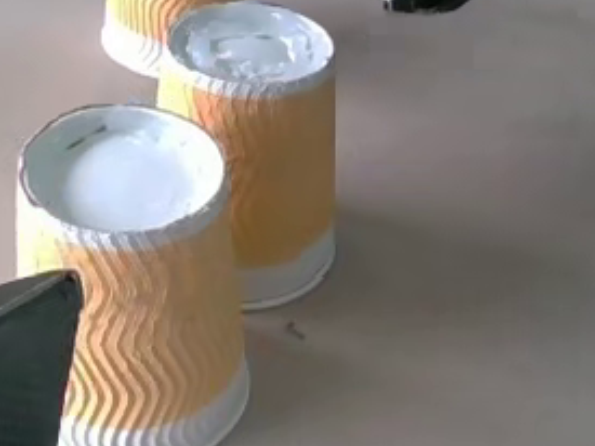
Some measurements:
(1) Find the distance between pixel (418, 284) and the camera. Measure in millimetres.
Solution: around 310 millimetres
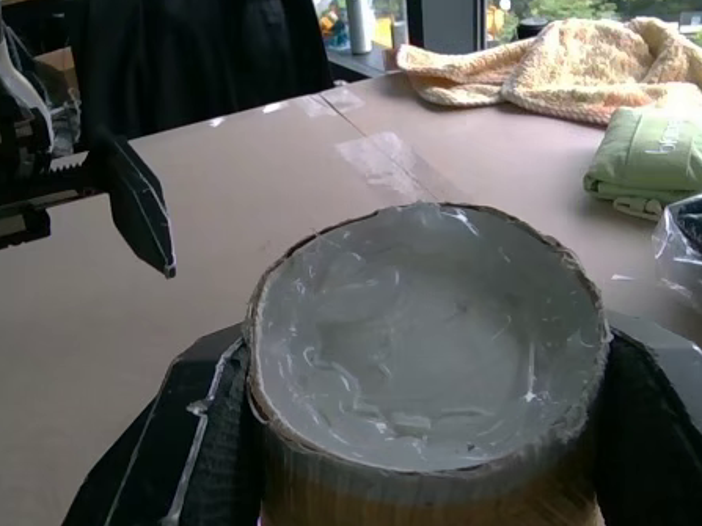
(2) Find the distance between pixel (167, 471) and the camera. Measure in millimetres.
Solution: around 61 millimetres
